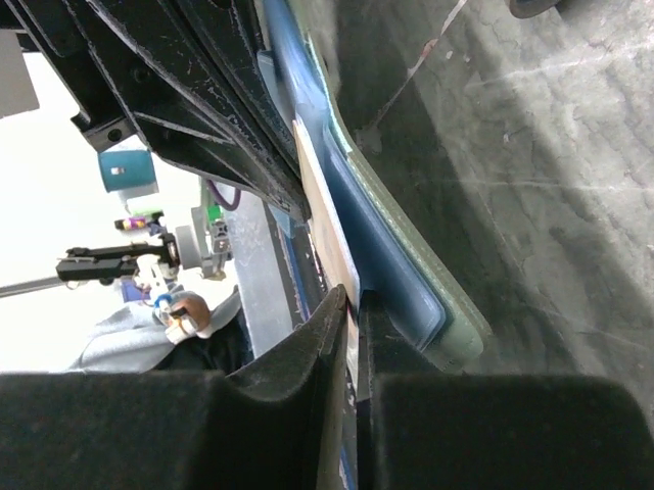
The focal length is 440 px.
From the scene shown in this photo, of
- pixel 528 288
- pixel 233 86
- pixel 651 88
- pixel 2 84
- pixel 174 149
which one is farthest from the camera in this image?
pixel 2 84

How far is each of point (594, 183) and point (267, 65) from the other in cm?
11.9

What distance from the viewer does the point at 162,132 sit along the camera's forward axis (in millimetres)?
193

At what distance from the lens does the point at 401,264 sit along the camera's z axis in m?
0.122

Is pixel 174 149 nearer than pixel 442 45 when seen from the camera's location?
No

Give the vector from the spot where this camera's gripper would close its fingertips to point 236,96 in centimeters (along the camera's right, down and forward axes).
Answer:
(-4.1, -7.0, 0.9)

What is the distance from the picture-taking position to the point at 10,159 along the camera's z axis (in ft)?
8.562

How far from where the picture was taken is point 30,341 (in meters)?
2.655

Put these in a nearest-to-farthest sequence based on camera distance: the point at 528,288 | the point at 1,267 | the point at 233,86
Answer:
the point at 528,288
the point at 233,86
the point at 1,267

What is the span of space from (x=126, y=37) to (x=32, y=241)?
9.750 feet

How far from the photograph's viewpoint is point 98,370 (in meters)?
1.135

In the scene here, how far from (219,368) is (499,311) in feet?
3.609

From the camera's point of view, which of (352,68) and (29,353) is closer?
(352,68)

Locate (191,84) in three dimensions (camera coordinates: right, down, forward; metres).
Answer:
(-0.044, -0.053, 0.152)

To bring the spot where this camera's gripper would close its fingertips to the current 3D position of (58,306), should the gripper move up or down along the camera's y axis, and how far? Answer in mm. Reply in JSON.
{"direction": "down", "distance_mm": 335}

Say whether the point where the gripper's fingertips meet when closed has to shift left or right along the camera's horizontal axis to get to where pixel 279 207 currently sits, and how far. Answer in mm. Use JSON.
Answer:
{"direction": "left", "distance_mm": 28}

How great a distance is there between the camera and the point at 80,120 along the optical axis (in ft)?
0.637

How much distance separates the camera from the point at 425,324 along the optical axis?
0.387ft

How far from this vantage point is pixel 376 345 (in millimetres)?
92

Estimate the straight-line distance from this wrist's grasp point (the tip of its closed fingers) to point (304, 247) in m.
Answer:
0.199

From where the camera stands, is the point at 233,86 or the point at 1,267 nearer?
the point at 233,86

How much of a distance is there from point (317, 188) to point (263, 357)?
64 mm

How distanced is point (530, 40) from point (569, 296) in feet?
0.215

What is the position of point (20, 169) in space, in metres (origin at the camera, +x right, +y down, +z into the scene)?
(-1.689, -0.418, 2.625)

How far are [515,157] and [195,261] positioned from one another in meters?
1.053

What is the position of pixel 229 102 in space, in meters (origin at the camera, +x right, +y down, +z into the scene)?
(-0.033, -0.049, 0.156)

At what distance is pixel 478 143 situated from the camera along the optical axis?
131mm
